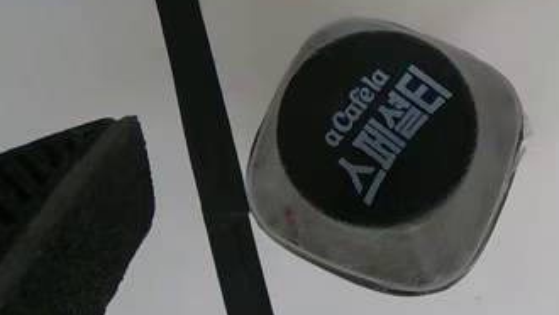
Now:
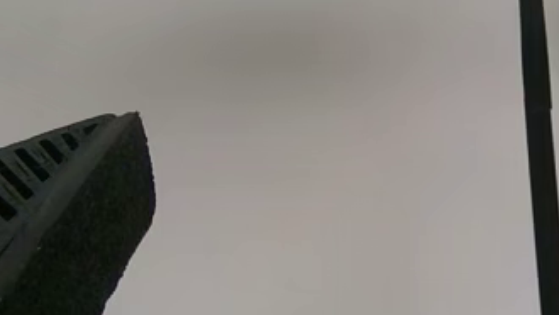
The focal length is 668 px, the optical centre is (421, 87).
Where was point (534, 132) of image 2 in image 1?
[226, 265]
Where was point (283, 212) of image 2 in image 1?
out of view
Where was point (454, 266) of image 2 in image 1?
out of view
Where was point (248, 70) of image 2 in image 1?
out of view
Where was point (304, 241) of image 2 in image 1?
out of view
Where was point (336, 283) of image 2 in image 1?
out of view
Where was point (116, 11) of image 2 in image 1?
out of view
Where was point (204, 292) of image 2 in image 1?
out of view
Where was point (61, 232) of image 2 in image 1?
on the gripper
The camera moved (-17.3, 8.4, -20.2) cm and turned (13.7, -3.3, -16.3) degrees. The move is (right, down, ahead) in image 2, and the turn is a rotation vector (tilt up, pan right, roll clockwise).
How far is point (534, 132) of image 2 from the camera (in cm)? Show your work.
Match in image 1: (226, 265)
Lens distortion: small
With the camera's turn undone = (226, 265) rotated by (-13.7, 3.3, 16.3) degrees = (183, 380)
Parallax in x = 183 − 534 = -351 px
Pixels from centre = 183 − 421 = -238 px
Depth = (focal length × move right − pixels from centre × move ahead) ÷ parallax = (668 × (-17.3) − (-238) × (-20.2)) ÷ (-351) = (-11556.4 − 4807.6) ÷ (-351) = -16364 ÷ (-351) = 46.6 cm
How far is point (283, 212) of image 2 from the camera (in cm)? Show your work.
Match in image 1: out of view, so can't triangulate
Depth by eye ≈ 43.4 cm
